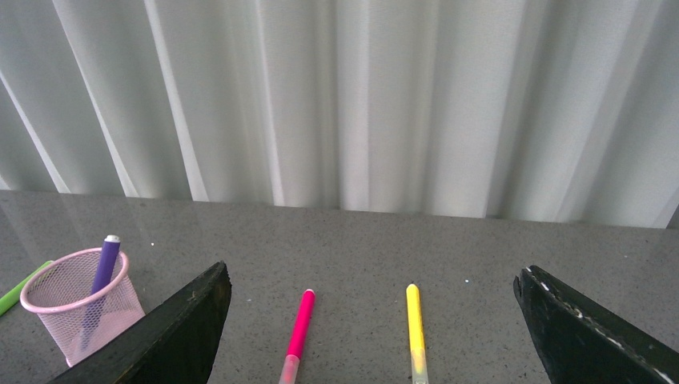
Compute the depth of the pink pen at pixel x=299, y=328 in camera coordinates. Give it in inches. I'd estimate 17.0 in.
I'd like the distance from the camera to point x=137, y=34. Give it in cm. Roughly 60.2 cm.
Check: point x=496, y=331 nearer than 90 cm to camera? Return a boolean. True
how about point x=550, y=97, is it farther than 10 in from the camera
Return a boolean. True
